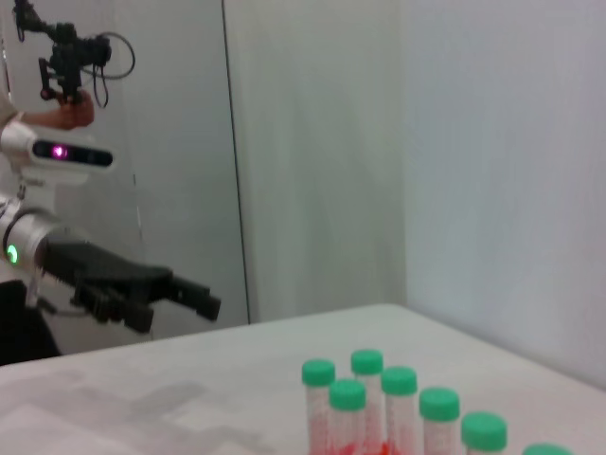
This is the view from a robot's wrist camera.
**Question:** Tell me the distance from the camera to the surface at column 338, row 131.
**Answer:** Measured from the camera, the surface at column 338, row 131 is 1.33 m away.

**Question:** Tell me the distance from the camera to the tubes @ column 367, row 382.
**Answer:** Measured from the camera, the tubes @ column 367, row 382 are 0.39 m away.

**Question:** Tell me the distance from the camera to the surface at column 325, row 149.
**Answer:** Measured from the camera, the surface at column 325, row 149 is 1.40 m away.

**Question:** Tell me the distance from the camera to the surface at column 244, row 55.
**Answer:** Measured from the camera, the surface at column 244, row 55 is 1.74 m away.

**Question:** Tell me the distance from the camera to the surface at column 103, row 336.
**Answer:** Measured from the camera, the surface at column 103, row 336 is 1.90 m away.

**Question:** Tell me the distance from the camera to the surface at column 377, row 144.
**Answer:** Measured from the camera, the surface at column 377, row 144 is 1.20 m away.

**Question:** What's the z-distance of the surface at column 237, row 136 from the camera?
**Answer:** From the lens, the surface at column 237, row 136 is about 1.89 m away.

